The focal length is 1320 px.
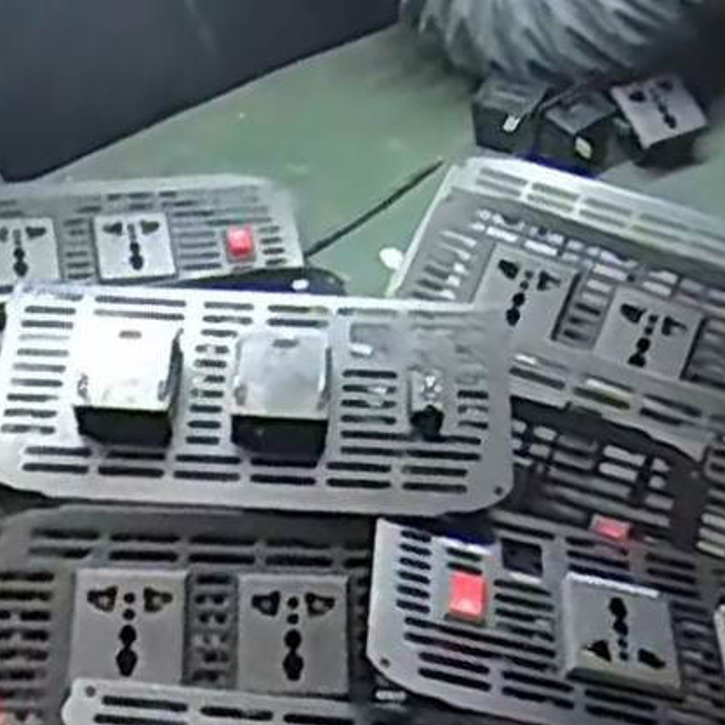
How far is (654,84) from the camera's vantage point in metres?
0.706

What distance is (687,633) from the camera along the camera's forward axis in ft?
1.505

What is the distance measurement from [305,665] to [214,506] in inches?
2.48

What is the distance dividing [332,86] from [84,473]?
0.378 m

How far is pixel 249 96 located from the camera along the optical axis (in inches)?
30.44

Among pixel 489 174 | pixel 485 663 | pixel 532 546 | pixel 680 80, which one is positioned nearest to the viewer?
pixel 485 663

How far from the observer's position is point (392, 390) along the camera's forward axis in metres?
0.491

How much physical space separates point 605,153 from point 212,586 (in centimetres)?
38.0

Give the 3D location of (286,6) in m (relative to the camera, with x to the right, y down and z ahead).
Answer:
(-0.045, -0.211, 0.772)

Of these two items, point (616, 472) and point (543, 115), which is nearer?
point (616, 472)

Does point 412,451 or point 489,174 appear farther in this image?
point 489,174

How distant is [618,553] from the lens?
48.1cm

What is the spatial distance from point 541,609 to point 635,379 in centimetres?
13.0

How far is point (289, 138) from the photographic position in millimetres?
760

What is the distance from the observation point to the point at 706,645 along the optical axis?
457 millimetres

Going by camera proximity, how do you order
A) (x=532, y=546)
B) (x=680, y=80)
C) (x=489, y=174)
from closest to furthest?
1. (x=532, y=546)
2. (x=489, y=174)
3. (x=680, y=80)

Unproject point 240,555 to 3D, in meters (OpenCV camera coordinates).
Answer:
(-0.042, 0.067, 0.460)

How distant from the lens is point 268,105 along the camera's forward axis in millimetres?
769

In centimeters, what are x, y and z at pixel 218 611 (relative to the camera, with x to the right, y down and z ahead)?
(-4.9, 8.4, 45.1)

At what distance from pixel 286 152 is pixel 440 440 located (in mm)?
322

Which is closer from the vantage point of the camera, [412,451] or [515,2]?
[412,451]

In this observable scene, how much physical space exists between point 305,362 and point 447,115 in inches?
11.68

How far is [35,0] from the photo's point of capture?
714 mm
